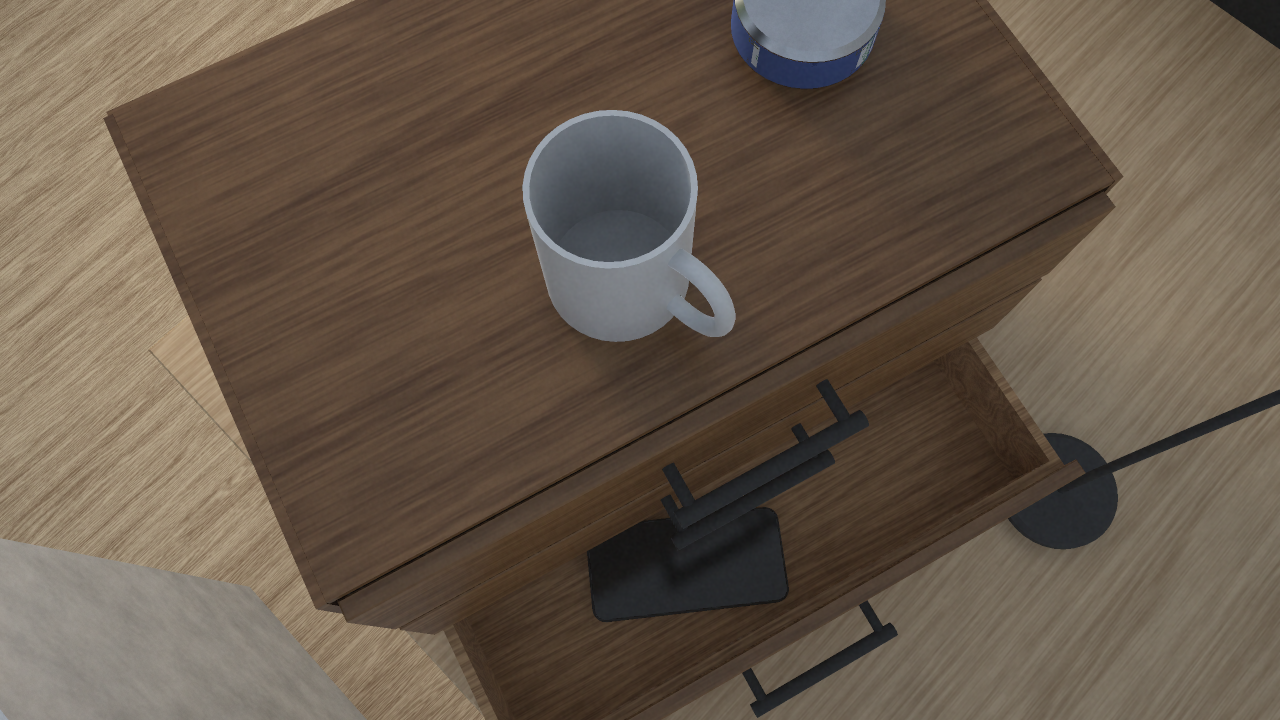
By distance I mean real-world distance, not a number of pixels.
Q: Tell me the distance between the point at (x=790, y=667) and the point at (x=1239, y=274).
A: ~61.4 cm
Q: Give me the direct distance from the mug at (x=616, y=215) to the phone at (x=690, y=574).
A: Estimated: 36.8 cm.
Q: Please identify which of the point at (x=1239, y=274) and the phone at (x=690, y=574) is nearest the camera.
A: That's the phone at (x=690, y=574).
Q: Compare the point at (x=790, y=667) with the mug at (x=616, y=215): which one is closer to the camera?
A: It's the mug at (x=616, y=215).
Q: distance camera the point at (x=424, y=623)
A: The depth is 62.6 cm.
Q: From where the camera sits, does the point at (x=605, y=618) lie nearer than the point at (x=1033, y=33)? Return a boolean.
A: True
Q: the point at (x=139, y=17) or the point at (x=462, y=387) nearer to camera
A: The point at (x=462, y=387).
